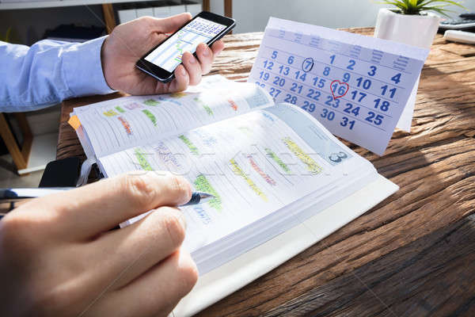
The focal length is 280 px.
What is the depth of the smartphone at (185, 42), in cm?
48.7
